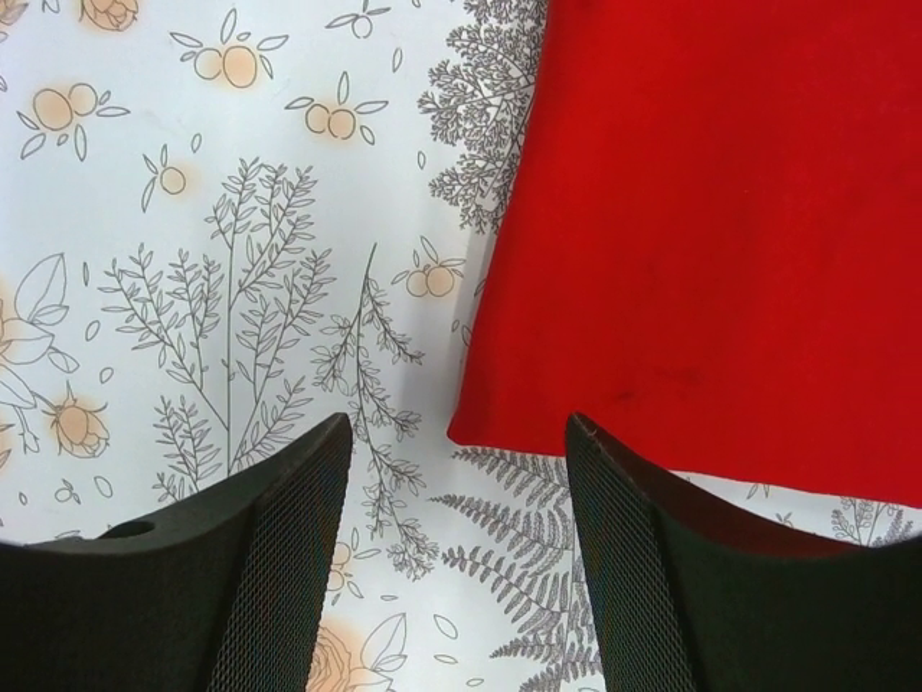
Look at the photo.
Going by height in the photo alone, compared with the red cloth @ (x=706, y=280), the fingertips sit lower.
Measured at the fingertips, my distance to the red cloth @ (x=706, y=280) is 106 mm.
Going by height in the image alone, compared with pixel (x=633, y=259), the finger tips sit lower.
